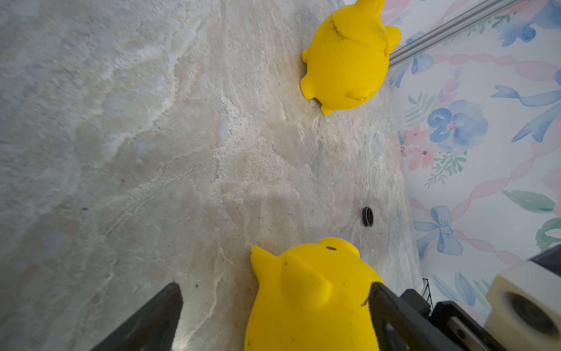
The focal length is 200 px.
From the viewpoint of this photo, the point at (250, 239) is 172 millimetres away.
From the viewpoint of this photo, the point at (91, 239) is 102 millimetres away.
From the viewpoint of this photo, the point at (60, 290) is 92 millimetres away.
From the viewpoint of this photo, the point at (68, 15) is 110 millimetres away.
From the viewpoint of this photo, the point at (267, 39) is 233 millimetres away.
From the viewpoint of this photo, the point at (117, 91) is 121 millimetres away.
